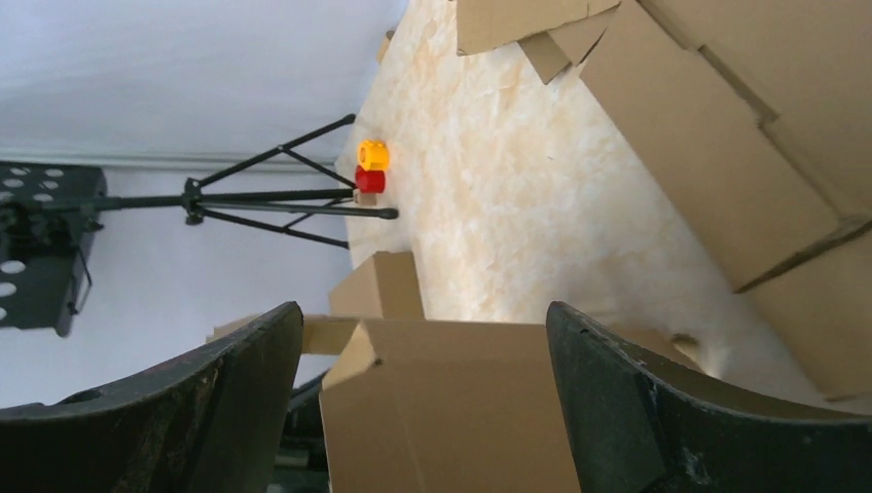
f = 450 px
(1) The gripper needs to line up with the plain brown corrugated paper box located at column 725, row 81; what side-to-side move does that take? Measure in m. Format: JSON Positive means left.
Solution: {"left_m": -0.150}
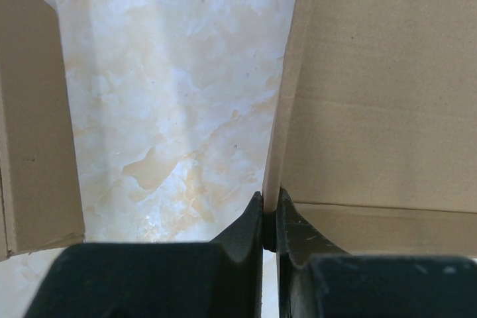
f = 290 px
(2) The gripper needs to line up with the plain brown corrugated paper box located at column 408, row 159; what side-to-side move does that take? Measure in m. Format: JSON Positive means left.
Solution: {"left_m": -0.073}
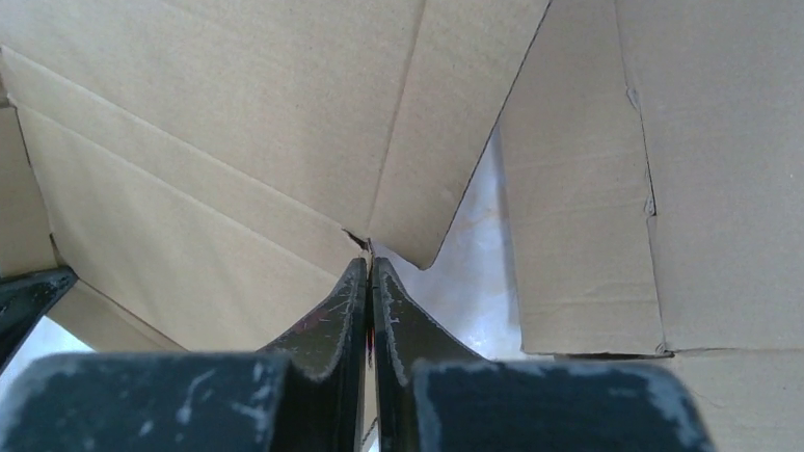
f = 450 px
(3) The gripper needs to line up with the cardboard located at column 574, row 153; what side-to-side move does that take? Measure in m. Format: JSON Positive means left.
Solution: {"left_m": -0.095}
